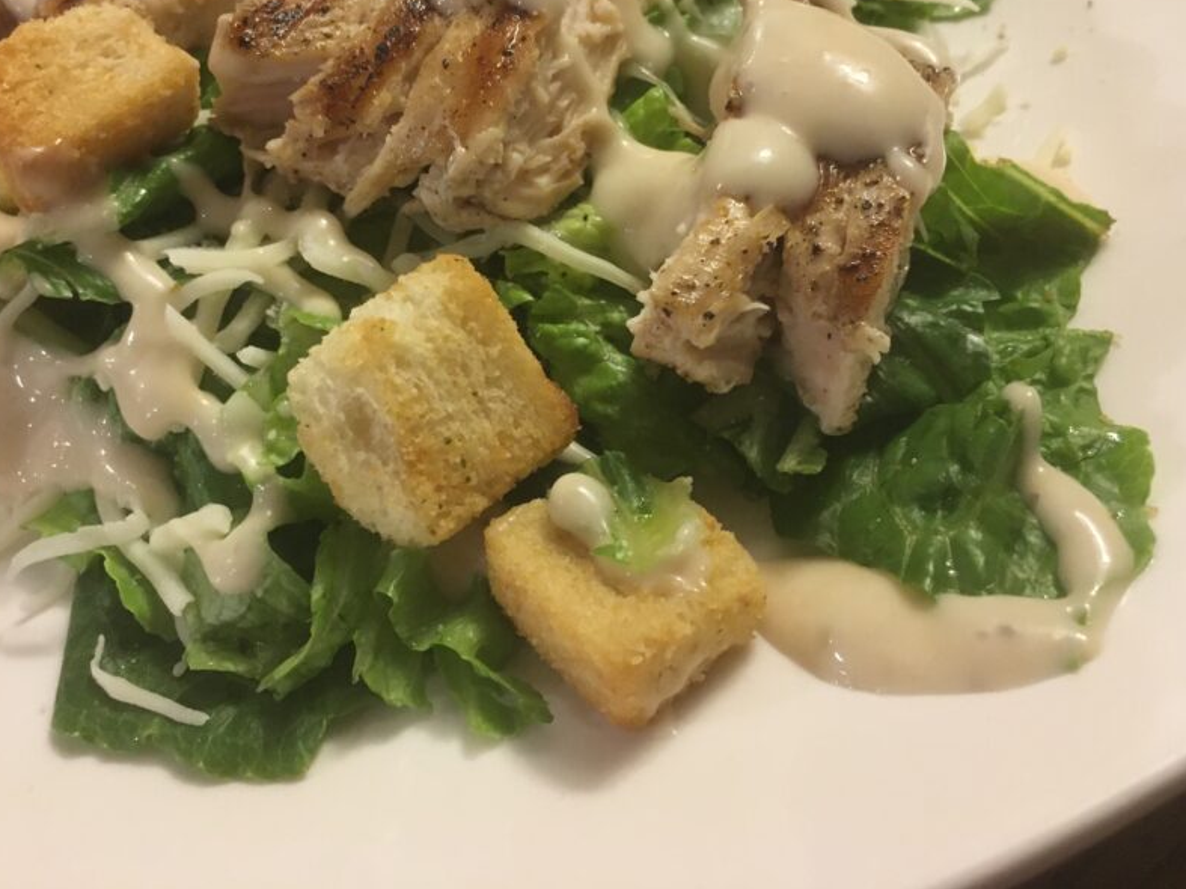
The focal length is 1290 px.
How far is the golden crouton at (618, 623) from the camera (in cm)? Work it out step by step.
Edge pixels: (491, 592), (765, 592)
Actual span: about 3.7 cm
Span in pixels = 765 - 491 = 274 px
Depth = focal length * actual span / span in pixels = 1290 * 3.7 / 274 = 17.4 cm
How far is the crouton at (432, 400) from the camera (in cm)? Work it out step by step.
Edge pixels: (321, 480), (523, 340)
Actual span: about 3.3 cm
Span in pixels = sqrt((523 - 321)^2 + (480 - 340)^2) = 246 px
Depth = focal length * actual span / span in pixels = 1290 * 3.3 / 246 = 17.3 cm
